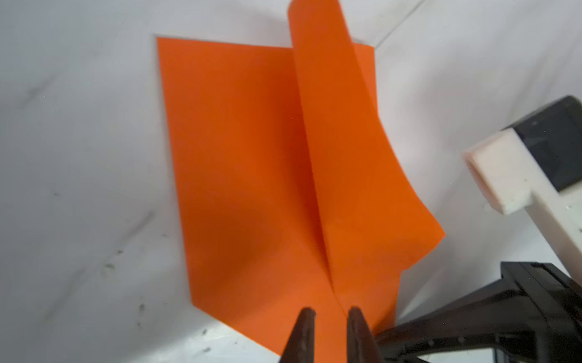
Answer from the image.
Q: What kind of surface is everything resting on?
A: A pale, whitish-grey flat surface
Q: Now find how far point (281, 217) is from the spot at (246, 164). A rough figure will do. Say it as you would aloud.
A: Twenty-eight millimetres
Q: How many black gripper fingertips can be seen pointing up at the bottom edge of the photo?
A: There are two black fingertips.
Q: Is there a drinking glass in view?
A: No, there isn't.
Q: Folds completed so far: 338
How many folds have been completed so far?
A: So far, 338 folds have been completed.
